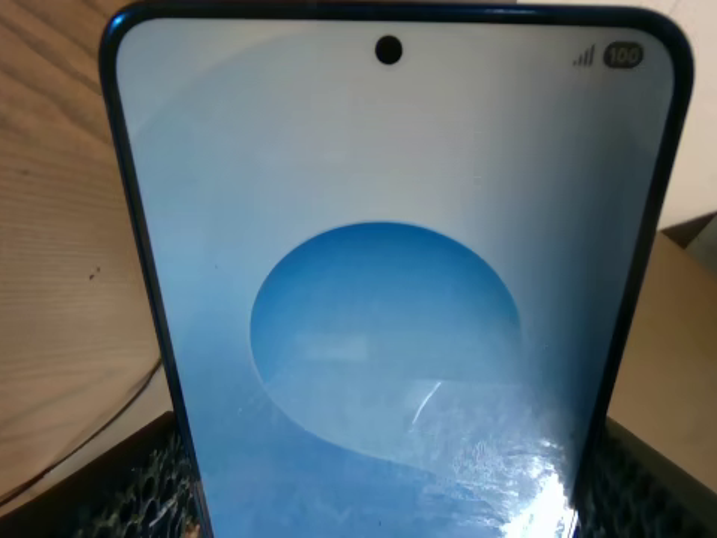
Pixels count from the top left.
The spot at <23, 499> and the spot at <174, 322>: which one is nearer to the camera?
the spot at <174, 322>
how far the spot at <174, 322> from the spot at <23, 499>
roughly 51.3 cm
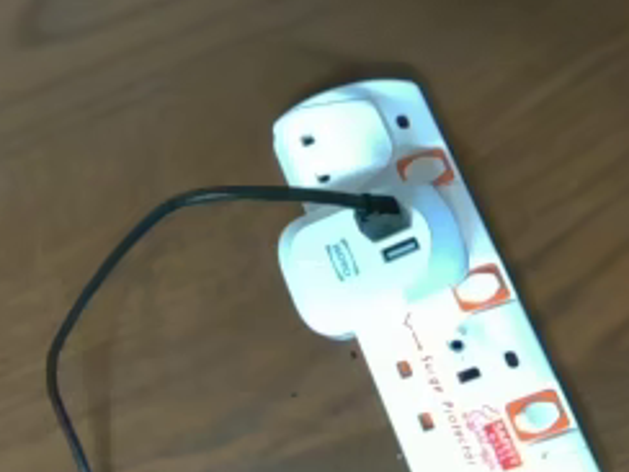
how far the spot at <243, 287> from the spot at <400, 305>
roughly 9.4 cm
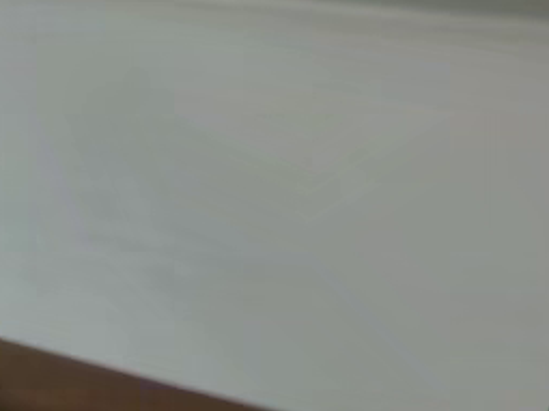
how far the spot at <431, 57> from the spot at <283, 276>
roughly 21.2 cm
